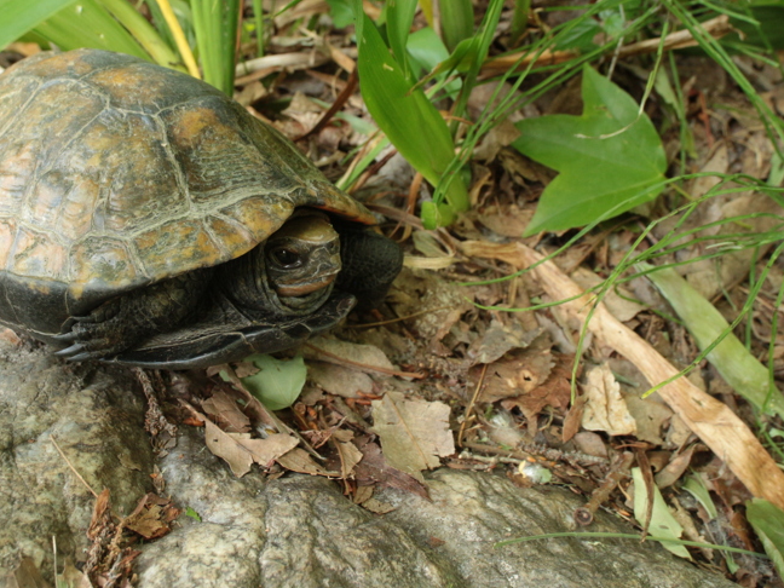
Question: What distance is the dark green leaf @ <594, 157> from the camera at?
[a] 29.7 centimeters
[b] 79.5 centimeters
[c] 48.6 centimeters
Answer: a

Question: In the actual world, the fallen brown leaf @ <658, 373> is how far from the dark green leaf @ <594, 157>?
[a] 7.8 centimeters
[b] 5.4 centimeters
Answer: a

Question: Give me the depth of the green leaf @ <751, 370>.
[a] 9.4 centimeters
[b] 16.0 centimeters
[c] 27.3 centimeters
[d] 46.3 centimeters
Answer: c

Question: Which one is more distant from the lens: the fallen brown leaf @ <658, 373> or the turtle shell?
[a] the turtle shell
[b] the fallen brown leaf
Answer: b

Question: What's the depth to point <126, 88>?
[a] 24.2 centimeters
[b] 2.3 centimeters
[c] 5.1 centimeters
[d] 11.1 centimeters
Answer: a

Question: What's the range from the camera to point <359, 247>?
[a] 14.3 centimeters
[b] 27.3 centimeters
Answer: b

